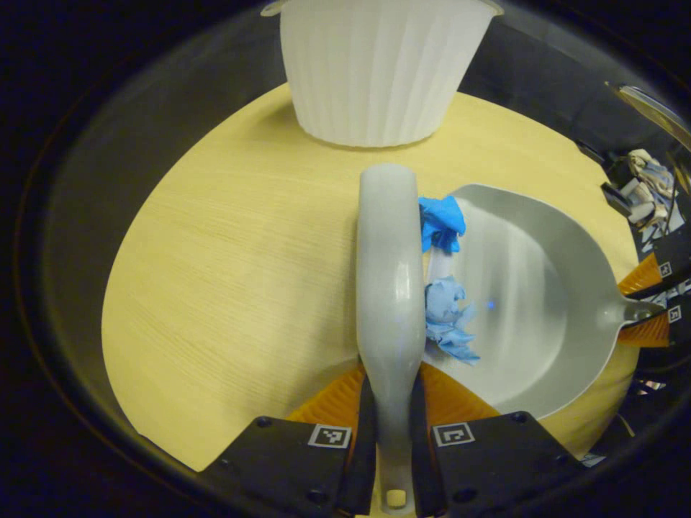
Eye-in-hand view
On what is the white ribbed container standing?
The pale yellow tabletop
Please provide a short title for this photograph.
Robotic Tabletop Sweeping
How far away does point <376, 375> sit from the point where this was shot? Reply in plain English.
9 cm, roughly.
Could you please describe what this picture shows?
A gripper holds a grey brush-like tool by its handle above a pale yellow table, beside a grey dustpan with crumpled blue pieces and a white ribbed container.
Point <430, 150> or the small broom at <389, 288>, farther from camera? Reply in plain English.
point <430, 150>
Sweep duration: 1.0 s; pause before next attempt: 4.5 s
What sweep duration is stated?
1.0 s
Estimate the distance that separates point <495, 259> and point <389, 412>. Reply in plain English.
The distance is about 16 cm.
